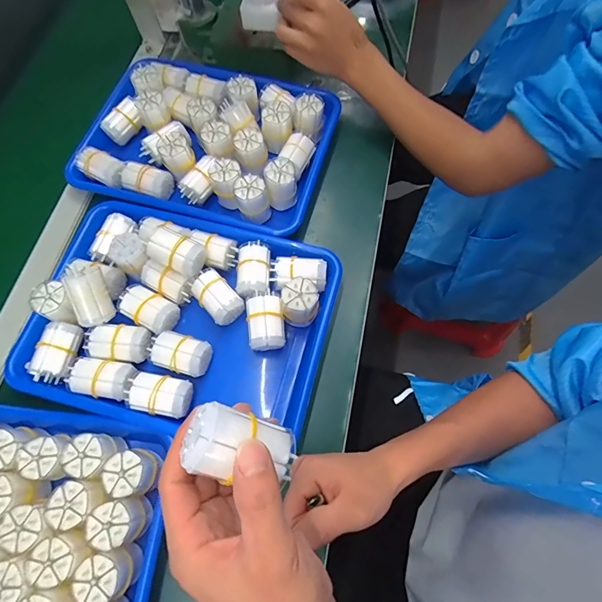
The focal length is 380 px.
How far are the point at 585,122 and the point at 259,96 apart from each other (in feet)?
1.298

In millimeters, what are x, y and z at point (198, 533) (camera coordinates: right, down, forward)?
(-56, 128, 212)

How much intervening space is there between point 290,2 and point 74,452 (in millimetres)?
577

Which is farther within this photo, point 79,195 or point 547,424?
point 79,195

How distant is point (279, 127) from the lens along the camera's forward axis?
0.499 metres

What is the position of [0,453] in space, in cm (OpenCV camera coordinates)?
(-27.9, 14.2, 35.8)

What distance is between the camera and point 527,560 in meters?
0.284

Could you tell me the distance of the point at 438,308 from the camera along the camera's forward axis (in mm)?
844

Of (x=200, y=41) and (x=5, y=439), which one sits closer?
(x=5, y=439)

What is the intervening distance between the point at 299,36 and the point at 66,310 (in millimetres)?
443

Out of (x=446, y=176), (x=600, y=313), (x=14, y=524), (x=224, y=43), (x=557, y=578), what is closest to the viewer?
(x=557, y=578)

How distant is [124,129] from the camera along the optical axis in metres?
0.540

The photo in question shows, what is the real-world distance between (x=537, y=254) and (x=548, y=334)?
2.184 ft

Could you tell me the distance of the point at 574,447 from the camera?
11.51 inches

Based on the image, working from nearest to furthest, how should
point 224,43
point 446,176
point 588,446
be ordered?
point 588,446, point 446,176, point 224,43

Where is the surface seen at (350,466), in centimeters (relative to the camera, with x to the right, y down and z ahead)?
(4.3, 14.6, 34.0)

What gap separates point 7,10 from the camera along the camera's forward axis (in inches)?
31.32

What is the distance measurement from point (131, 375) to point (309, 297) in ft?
0.678

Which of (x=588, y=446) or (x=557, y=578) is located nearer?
(x=557, y=578)

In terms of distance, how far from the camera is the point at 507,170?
46.0cm

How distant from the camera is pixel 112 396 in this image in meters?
0.401

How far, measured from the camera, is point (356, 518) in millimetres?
305

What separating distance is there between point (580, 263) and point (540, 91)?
16.91 inches
